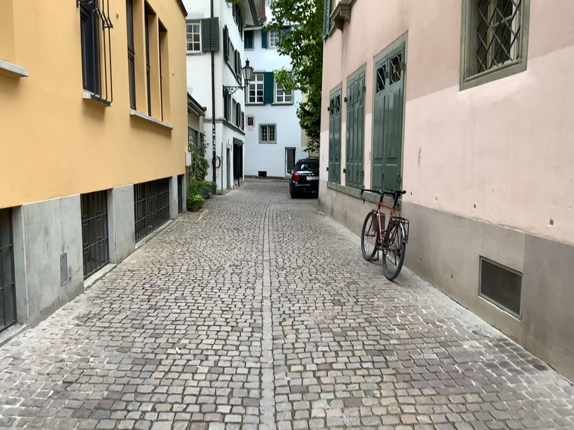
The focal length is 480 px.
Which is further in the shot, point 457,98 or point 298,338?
point 457,98

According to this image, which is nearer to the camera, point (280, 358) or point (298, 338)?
point (280, 358)

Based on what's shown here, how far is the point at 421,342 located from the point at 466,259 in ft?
3.76

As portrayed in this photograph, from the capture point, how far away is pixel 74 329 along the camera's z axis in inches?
156

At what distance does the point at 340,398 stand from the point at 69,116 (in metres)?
3.67

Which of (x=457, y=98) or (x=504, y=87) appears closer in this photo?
(x=504, y=87)

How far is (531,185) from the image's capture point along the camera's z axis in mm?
3533

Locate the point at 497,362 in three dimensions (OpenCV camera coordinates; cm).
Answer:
(153, 105, 339)

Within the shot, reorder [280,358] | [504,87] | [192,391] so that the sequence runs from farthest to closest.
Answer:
[504,87], [280,358], [192,391]

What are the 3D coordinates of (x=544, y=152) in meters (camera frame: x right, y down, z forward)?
(1.86, -0.45, 3.37)

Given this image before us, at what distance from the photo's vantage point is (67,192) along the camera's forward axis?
4664mm

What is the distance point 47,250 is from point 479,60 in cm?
432

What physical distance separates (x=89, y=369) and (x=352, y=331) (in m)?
2.09

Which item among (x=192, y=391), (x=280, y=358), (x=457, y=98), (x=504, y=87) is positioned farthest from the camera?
(x=457, y=98)

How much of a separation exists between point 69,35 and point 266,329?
3.39m

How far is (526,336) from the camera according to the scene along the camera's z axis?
142 inches

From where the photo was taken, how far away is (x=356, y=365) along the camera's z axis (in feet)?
11.3

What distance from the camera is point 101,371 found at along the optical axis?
127 inches

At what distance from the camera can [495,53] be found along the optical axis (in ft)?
14.0

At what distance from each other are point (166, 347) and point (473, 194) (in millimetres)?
3013

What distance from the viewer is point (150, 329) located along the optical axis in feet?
13.3

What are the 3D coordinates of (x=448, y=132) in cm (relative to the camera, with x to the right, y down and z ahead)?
(171, -86, 492)

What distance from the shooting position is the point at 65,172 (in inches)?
181
